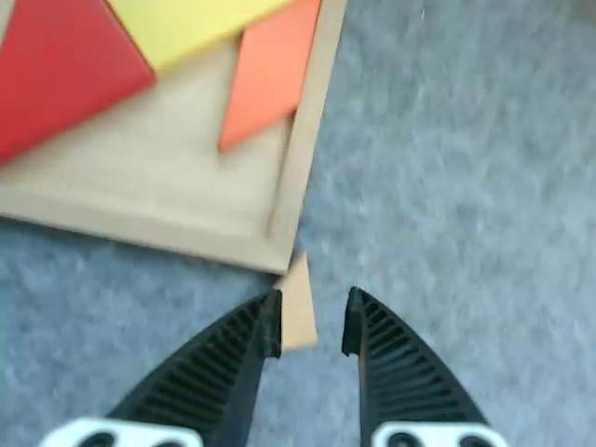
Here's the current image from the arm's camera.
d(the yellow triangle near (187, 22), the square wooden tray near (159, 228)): 3.0 in
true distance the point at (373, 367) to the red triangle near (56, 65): 5.6 in
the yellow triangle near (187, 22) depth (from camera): 6.1 in
